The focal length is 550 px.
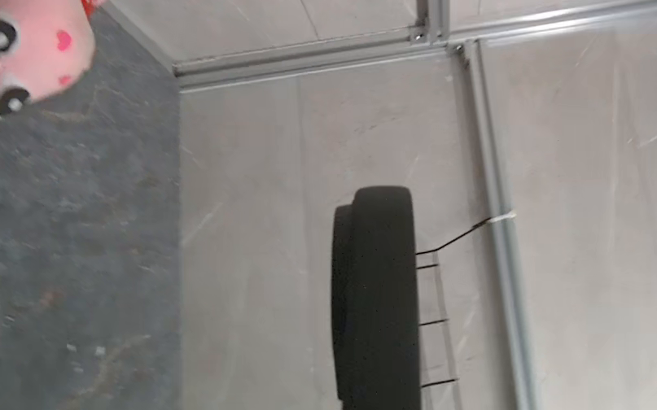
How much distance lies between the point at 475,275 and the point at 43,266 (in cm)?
53.7

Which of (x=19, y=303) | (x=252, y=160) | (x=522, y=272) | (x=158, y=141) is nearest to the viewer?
(x=19, y=303)

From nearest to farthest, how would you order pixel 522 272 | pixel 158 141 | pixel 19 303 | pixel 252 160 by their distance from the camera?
1. pixel 19 303
2. pixel 522 272
3. pixel 158 141
4. pixel 252 160

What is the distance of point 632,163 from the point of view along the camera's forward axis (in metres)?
0.76

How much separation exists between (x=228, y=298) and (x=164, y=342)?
0.13 meters

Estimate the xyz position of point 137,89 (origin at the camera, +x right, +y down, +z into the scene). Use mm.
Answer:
(-249, -146, 754)

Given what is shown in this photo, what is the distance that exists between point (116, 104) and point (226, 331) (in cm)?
34.6

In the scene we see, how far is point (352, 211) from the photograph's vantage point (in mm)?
81

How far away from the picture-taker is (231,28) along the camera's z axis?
827mm

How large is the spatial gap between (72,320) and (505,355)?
539 millimetres

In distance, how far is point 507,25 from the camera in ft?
2.71

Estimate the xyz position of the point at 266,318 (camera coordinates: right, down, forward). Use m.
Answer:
(-0.088, 0.159, 0.839)

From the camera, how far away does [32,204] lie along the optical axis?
54.3 centimetres

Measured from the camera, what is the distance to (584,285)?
2.441ft

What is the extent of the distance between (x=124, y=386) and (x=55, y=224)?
198 millimetres

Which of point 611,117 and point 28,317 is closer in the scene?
point 28,317

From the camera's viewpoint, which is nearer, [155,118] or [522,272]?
[522,272]

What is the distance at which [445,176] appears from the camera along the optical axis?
82.2cm

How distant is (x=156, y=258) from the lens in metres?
0.75

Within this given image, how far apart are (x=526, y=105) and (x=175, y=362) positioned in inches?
24.30

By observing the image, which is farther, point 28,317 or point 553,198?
point 553,198

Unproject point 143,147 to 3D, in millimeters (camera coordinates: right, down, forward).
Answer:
(-242, -73, 756)

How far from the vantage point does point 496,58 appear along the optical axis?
835 millimetres
